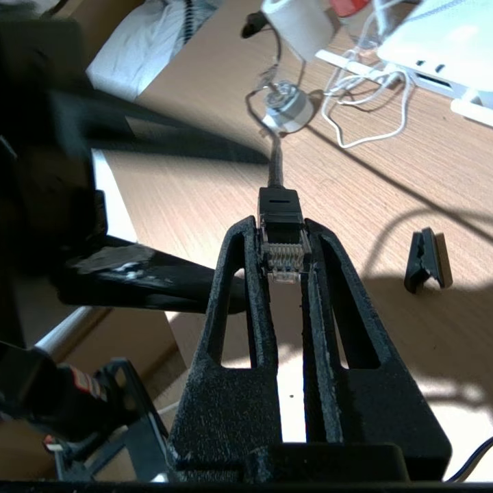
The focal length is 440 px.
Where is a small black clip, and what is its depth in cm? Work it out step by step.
Position in the image: (427, 259)
Edges: (407, 262), (448, 256)
Size in pixels = sqrt((448 - 407)**2 + (262 - 256)**2) = 41 px
Real size ~ 3.6 cm
Distance from the camera = focal length * real size / size in pixels = 440 * 3.6 / 41 = 38.6 cm
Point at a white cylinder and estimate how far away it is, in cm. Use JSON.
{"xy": [299, 21], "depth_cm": 66.6}
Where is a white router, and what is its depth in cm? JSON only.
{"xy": [477, 47], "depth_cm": 45.6}
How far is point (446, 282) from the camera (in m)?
0.39
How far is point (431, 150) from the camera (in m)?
0.47
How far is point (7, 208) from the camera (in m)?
0.15
